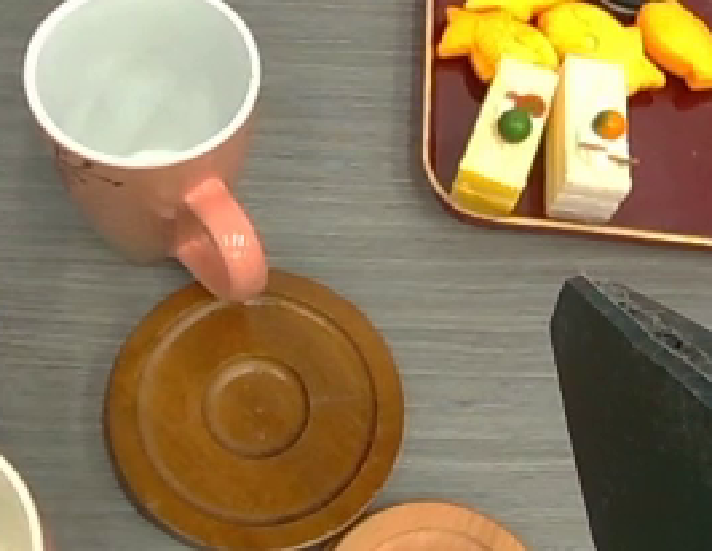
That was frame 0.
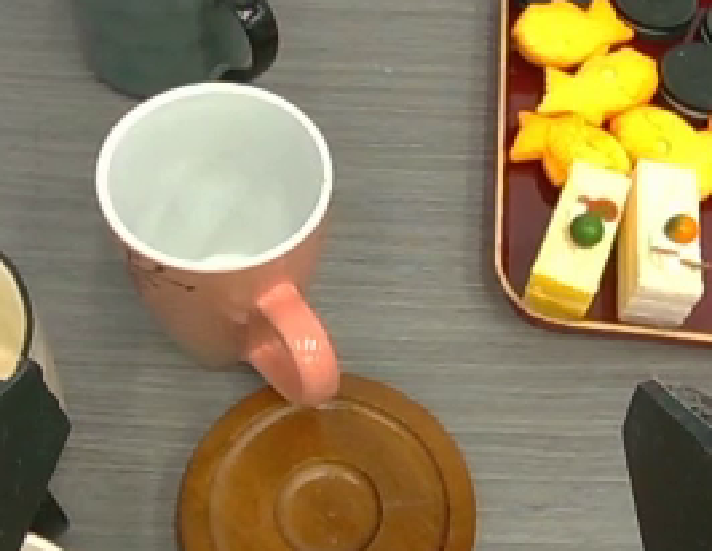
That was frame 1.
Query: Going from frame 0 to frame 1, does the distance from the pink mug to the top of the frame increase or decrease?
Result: increase
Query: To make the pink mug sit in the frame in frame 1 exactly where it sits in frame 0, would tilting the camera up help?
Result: no
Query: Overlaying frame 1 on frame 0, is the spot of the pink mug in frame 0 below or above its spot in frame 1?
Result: above
